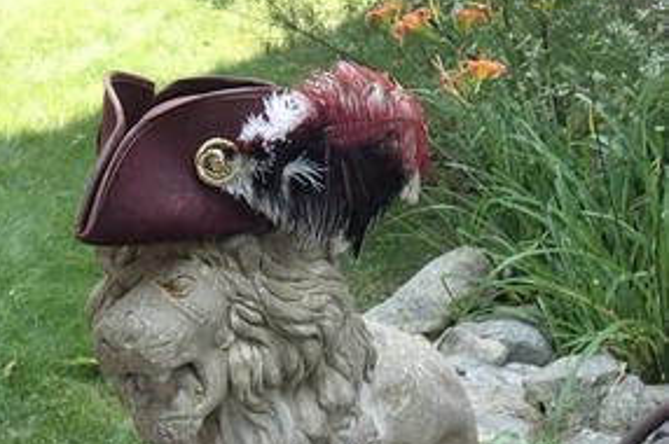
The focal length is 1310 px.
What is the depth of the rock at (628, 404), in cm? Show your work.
Opposite edges: (644, 383), (599, 429)
Real size ≈ 10.9 cm
Size in pixels = √((644 - 599)² + (429 - 383)²) = 64 px
Depth = focal length × real size / size in pixels = 1310 × 10.9 / 64 = 223.1 cm
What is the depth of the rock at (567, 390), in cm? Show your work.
Opposite edges: (526, 375), (623, 375)
Real size ≈ 16.6 cm
Size in pixels = 623 - 526 = 97 px
Depth = focal length × real size / size in pixels = 1310 × 16.6 / 97 = 224.2 cm
